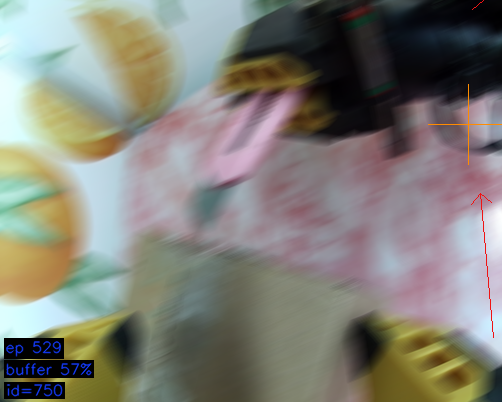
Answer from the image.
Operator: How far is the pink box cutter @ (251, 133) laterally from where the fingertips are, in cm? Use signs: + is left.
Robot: -1.1
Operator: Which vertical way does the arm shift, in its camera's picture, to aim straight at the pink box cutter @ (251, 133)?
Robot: up
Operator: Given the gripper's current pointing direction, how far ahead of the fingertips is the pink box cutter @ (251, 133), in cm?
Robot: 5.9
